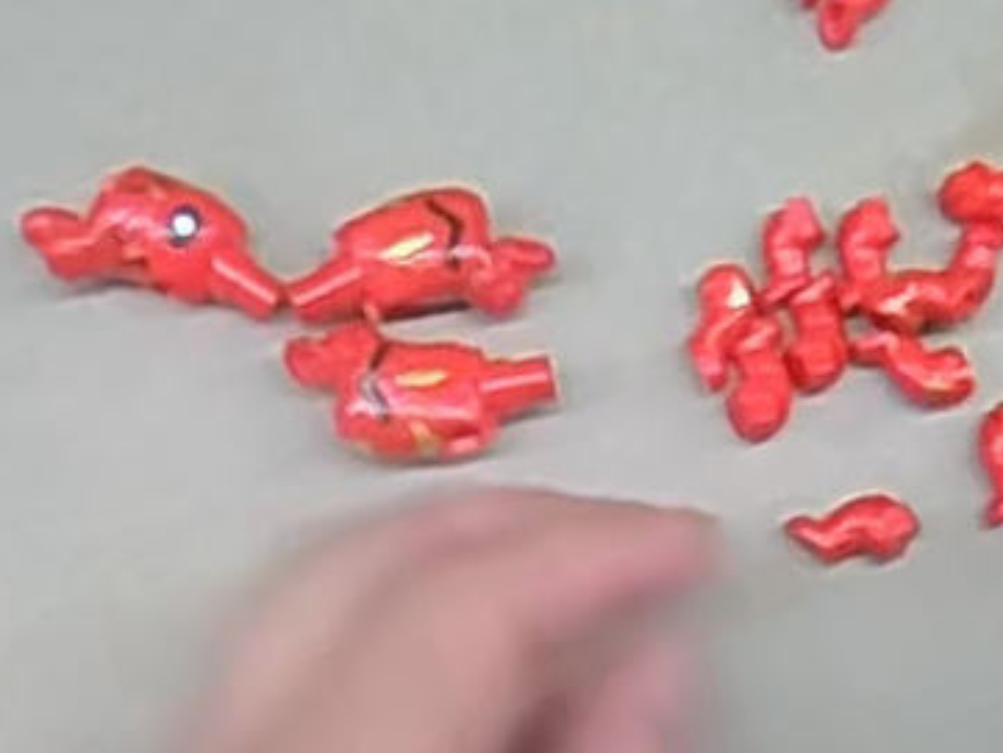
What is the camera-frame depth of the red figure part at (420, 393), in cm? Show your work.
Edge pixels: (281, 355), (558, 400)
True span across the line of sight ≈ 4.1 cm
Apparent span = √((558 − 281)² + (400 − 355)²) = 281 px
Focal length ≈ 1990 px
Distance from the camera = focal length × true span ÷ apparent span = 1990 × 4.1 ÷ 281 = 29.0 cm
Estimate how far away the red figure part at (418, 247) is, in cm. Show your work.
Edge pixels: (288, 282), (552, 269)
True span across the line of sight ≈ 4.0 cm
Apparent span = √((552 − 288)² + (282 − 269)²) = 264 px
Distance from the camera = focal length × true span ÷ apparent span = 1990 × 4.0 ÷ 264 = 30.2 cm
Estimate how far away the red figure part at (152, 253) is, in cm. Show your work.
Edge pixels: (20, 233), (279, 281)
True span across the line of sight ≈ 3.9 cm
Apparent span = √((279 − 20)² + (281 − 233)²) = 263 px
Distance from the camera = focal length × true span ÷ apparent span = 1990 × 3.9 ÷ 263 = 29.5 cm
